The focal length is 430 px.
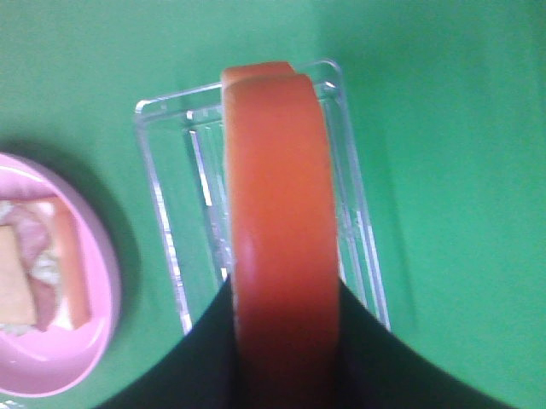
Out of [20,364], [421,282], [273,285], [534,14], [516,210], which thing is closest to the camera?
[273,285]

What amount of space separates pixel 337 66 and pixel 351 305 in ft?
0.701

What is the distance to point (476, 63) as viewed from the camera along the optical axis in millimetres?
257

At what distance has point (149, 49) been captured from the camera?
31.5cm

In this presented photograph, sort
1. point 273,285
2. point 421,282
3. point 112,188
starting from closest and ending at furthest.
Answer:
point 273,285 < point 421,282 < point 112,188

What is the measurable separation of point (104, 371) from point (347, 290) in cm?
34.4

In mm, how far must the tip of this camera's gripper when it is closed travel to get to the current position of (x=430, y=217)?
189

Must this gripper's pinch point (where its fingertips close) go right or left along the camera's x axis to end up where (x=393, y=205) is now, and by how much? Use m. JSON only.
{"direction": "right", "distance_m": 0.080}

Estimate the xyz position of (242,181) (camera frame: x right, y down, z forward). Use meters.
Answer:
(-0.005, -0.001, 0.075)

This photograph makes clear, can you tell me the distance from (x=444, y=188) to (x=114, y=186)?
0.244 metres

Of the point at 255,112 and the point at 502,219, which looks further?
the point at 502,219

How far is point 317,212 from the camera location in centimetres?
7.5

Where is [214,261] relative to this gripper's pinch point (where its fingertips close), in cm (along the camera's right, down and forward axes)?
(-4.5, 2.4, 20.7)

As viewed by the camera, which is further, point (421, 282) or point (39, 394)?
point (39, 394)

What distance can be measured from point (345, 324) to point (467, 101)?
0.219 metres

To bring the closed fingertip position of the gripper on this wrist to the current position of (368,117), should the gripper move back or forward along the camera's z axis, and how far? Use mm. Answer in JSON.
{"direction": "forward", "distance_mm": 159}

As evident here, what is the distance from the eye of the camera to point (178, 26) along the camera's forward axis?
30.6 centimetres

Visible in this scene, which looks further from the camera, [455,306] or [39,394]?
[39,394]

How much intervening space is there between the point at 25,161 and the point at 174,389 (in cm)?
31.5

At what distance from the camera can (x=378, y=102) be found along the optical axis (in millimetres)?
276

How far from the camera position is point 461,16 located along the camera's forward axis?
25.5 cm

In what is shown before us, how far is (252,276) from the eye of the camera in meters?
0.074

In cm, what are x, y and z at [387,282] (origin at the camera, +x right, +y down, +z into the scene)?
(7.8, 6.4, 29.3)

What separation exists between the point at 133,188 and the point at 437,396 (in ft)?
1.006

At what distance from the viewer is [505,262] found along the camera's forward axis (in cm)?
27.1

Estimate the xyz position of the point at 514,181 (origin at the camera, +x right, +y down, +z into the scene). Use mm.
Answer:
(147, -5, 262)

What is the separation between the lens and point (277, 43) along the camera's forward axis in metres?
0.289
